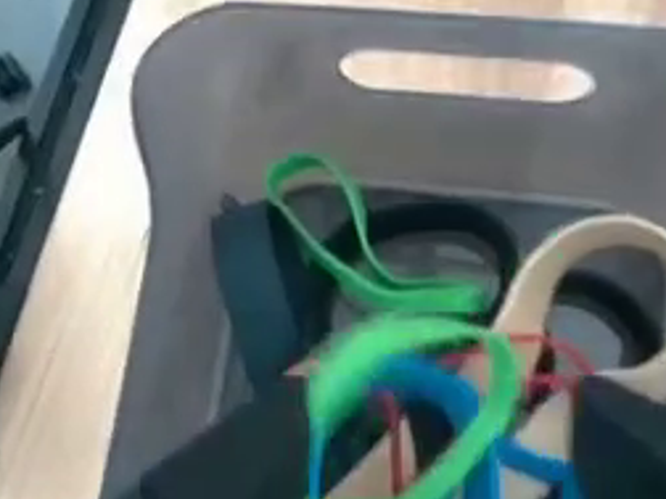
Tell me how far it is between the spot at pixel (614, 199) and the spot at pixel (83, 392). Use mm. Answer in a sentence.
=> The straight-line distance between the spot at pixel (614, 199) and the spot at pixel (83, 392) is 158mm.
Tell me how far it is between the spot at pixel (326, 207) and the spot at pixel (278, 225). Use mm. Answer in a sentence.
=> The straight-line distance between the spot at pixel (326, 207) and the spot at pixel (278, 225) is 22mm.
Tell me how far it is between the spot at pixel (632, 484) and the spot at pixel (545, 458). Use mm. Answer in a sentence.
=> The straight-line distance between the spot at pixel (632, 484) and the spot at pixel (545, 458) is 115mm.
